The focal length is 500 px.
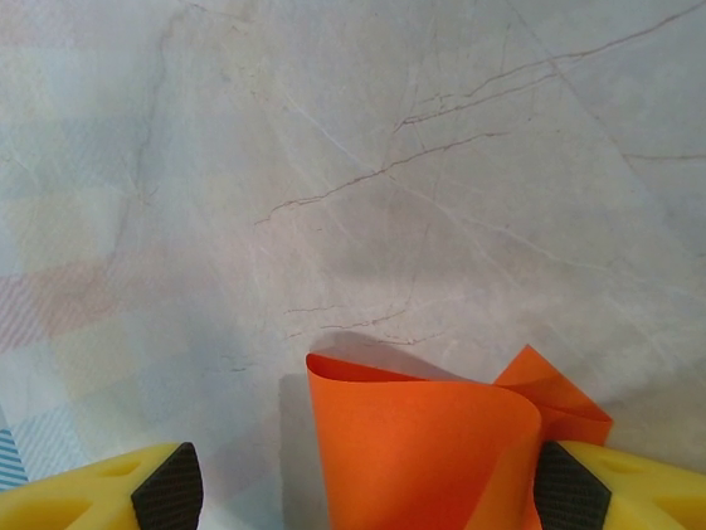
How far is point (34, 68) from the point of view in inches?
8.28

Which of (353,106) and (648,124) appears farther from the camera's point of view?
(353,106)

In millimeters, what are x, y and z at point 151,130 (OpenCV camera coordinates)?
(-64, -42, 158)

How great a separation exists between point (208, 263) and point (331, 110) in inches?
2.86

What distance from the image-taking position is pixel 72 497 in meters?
0.069

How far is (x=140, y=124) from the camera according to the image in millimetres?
162

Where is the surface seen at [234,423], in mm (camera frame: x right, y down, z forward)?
(-42, 56, 173)

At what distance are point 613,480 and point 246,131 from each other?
0.353ft

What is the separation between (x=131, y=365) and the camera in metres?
0.228

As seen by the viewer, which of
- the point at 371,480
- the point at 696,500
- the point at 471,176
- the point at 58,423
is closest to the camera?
the point at 696,500

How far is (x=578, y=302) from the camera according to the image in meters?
0.080

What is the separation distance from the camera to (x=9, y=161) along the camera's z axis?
0.270m

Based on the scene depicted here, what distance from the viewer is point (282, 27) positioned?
109 mm

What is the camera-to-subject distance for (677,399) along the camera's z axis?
0.239 ft

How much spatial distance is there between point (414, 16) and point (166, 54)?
85 millimetres

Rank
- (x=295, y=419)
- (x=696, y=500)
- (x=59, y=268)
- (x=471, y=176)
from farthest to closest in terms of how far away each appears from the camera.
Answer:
(x=59, y=268), (x=295, y=419), (x=471, y=176), (x=696, y=500)

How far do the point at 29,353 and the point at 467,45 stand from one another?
1.308ft

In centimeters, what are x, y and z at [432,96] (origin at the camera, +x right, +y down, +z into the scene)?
(1.4, -3.0, 8.8)

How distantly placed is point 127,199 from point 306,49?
109mm

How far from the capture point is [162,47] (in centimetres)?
14.2

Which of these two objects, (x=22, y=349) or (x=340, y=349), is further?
(x=22, y=349)

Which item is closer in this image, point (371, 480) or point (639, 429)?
point (639, 429)

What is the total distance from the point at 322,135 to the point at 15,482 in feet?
2.257
